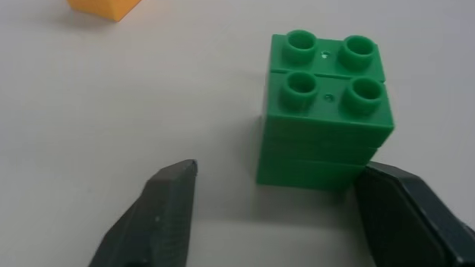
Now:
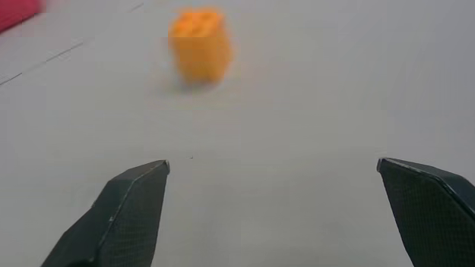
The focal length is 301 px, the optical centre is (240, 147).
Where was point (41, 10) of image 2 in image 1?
out of view
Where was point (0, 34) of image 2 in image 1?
out of view
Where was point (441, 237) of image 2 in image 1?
on the gripper
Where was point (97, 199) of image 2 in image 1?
on the gripper
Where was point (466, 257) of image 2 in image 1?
on the gripper
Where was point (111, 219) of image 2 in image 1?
on the gripper
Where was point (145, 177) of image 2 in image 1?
on the gripper
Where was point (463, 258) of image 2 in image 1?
on the gripper
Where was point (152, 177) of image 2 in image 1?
on the gripper
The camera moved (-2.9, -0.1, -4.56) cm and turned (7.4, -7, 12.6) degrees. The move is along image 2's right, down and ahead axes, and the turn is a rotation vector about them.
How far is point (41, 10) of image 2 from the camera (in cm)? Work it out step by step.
Same point in image 1: out of view, so can't triangulate
Estimated depth: about 38.2 cm
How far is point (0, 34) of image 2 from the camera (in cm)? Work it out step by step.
Same point in image 1: out of view, so can't triangulate
Estimated depth: about 36.6 cm
